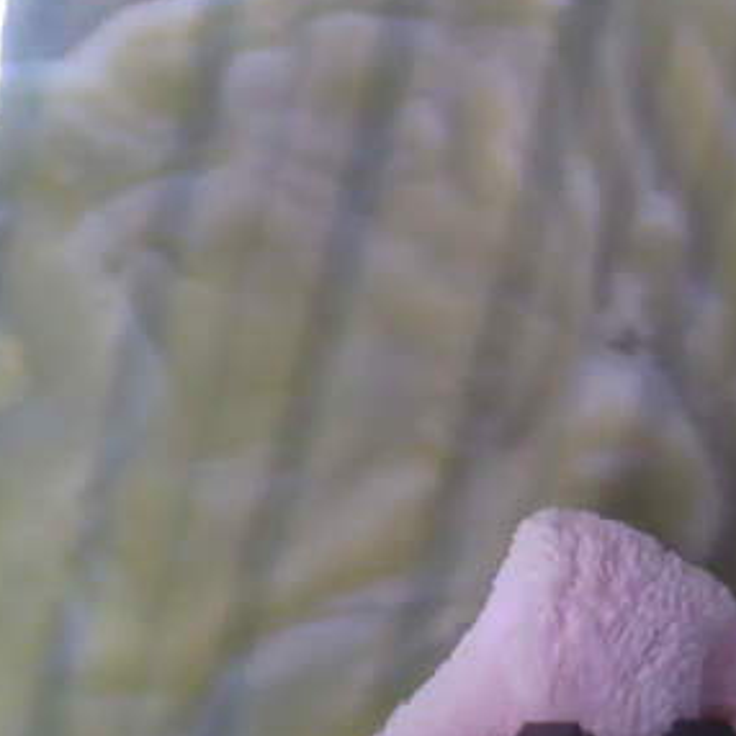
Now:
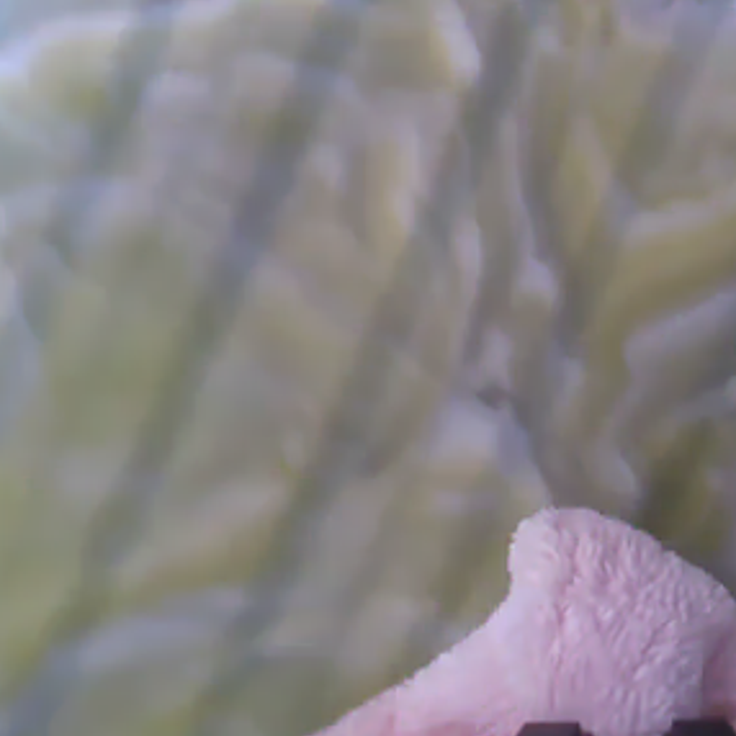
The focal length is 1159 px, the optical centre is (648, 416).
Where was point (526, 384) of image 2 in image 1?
[662, 325]
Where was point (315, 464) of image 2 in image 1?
[457, 439]
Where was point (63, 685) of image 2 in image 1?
[237, 699]
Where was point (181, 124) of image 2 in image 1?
[268, 103]
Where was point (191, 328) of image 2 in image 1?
[310, 315]
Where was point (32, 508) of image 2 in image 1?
[179, 523]
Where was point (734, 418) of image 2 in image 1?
out of view
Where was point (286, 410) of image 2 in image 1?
[420, 387]
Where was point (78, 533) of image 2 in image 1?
[229, 543]
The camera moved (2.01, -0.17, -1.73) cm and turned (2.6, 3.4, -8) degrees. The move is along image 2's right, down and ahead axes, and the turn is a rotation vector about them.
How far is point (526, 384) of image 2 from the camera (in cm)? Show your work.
In image 1: (662, 325)
Lens distortion: small
Corrected for the turn = (662, 325) rotated by (-2.6, -3.4, 8) degrees = (602, 376)
Parallax in x = 602 - 526 = 76 px
Pixels from centre = 602 - 648 = -46 px
Depth = (focal length * move right - pixels from centre * move ahead) / parallax = (1159 * 2.01 - (-46) * (-1.73)) / 76 = (2329.59 - 79.58) / 76 = 2250.01 / 76 = 29.6 cm
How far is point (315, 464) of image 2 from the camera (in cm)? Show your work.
In image 1: (457, 439)
Lens distortion: small
Corrected for the turn = (457, 439) rotated by (-2.6, -3.4, 8) degrees = (380, 460)
Parallax in x = 380 - 315 = 65 px
Pixels from centre = 380 - 648 = -268 px
Depth = (focal length * move right - pixels from centre * move ahead) / parallax = (1159 * 2.01 - (-268) * (-1.73)) / 65 = (2329.59 - 463.64) / 65 = 1865.95 / 65 = 28.7 cm
